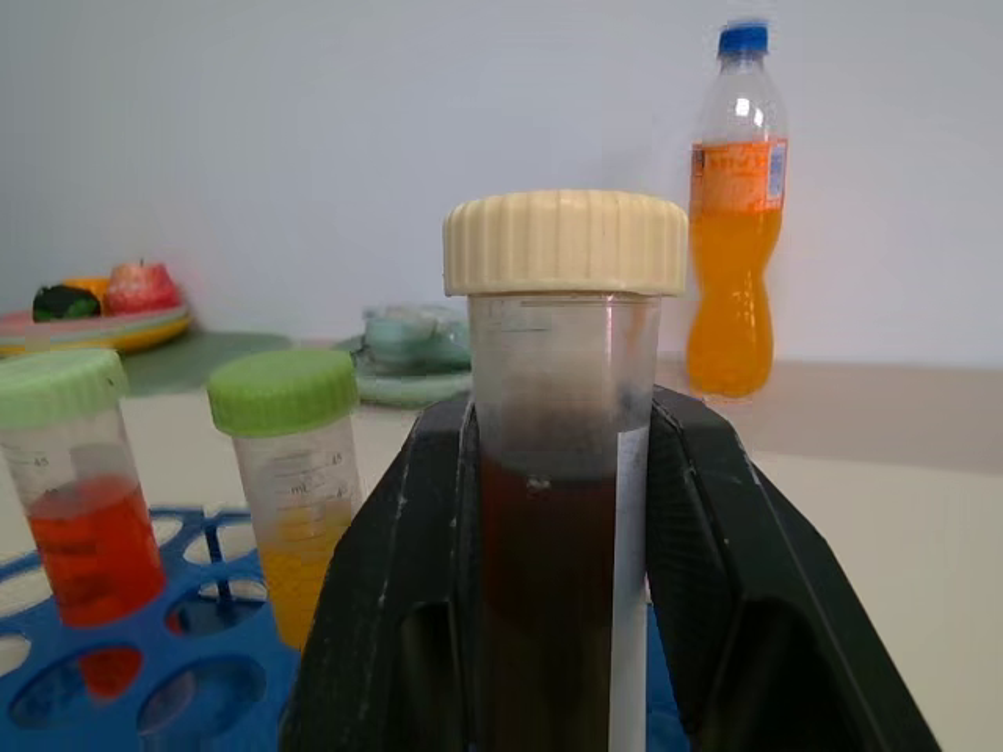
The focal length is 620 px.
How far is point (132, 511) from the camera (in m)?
0.181
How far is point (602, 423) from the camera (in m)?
0.078
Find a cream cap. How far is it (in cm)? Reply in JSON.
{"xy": [541, 242], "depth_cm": 7.1}
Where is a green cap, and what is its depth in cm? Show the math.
Location: (284, 392)
Opposite edges: (211, 401), (354, 385)
Size in pixels = √((354 - 211)² + (401 - 385)²) = 144 px
Physical size ≈ 3.4 cm
Depth = focal length × physical size / size in pixels = 620 × 3.4 / 144 = 14.6 cm
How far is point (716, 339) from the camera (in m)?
0.456
